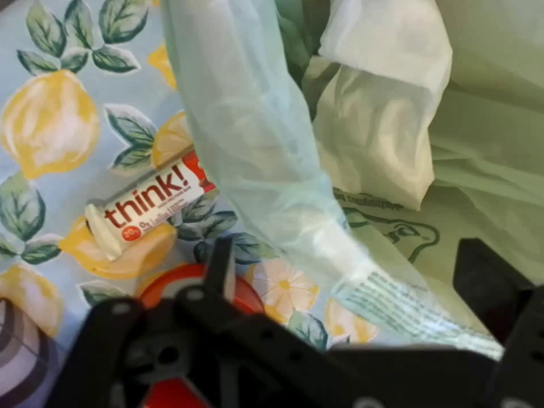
- How much farther from the viewer is the red lid at pixel (x=171, y=277) than the spot at pixel (x=336, y=51)? (in cm)
= 13.0
- Estimate depth: the bar at pixel (x=151, y=200). (in cm)
= 34.2
- Give me the depth of the spot at pixel (x=467, y=219). (in cm)
= 29.6
- the depth at the spot at pixel (x=299, y=60)? (in cm)
= 35.4
- Quick one: the spot at pixel (x=491, y=284) nearer the lens than the spot at pixel (x=63, y=39)? Yes or no?
= Yes.
- Nearer to camera: the spot at pixel (x=134, y=42), or the spot at pixel (x=303, y=390)?
= spot at pixel (x=303, y=390)
- dist the spot at pixel (x=134, y=42) to the red lid at pixel (x=171, y=277)? (in cm)
= 19.9
- Measure the straight-line distance from the bar at pixel (x=151, y=200) to the spot at pixel (x=299, y=60). (in cm)
= 17.1
